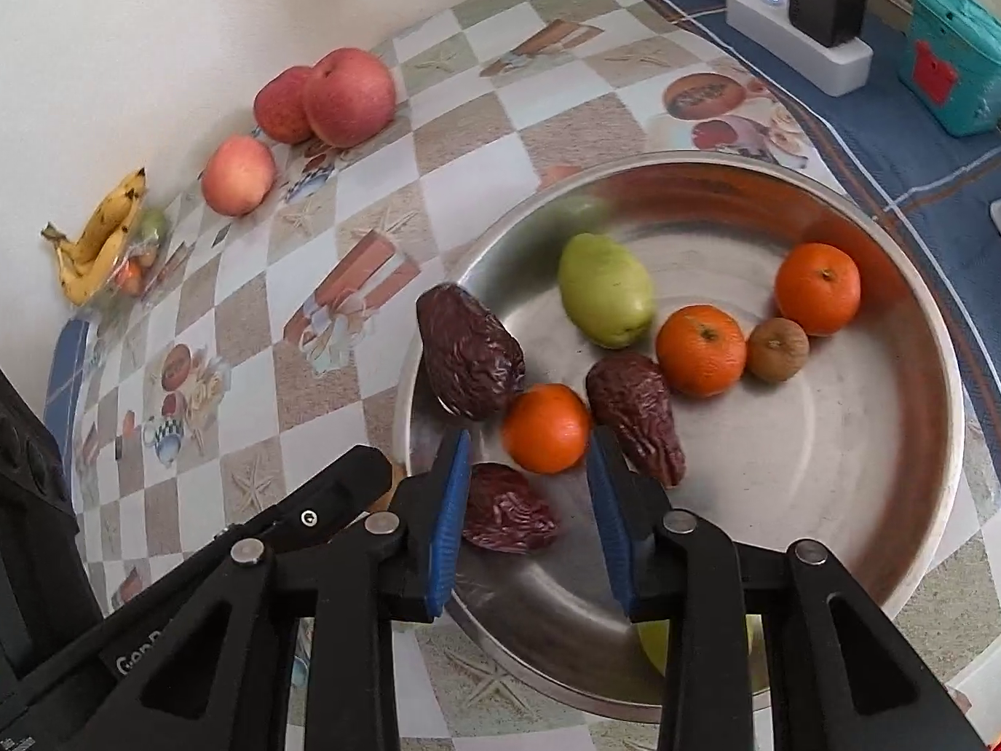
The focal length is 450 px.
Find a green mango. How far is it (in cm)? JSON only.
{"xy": [606, 290], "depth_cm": 17.4}
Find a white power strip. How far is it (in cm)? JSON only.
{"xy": [788, 34], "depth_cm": 21.5}
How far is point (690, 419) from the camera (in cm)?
17.6
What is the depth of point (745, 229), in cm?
19.1
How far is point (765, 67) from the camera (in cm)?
24.0
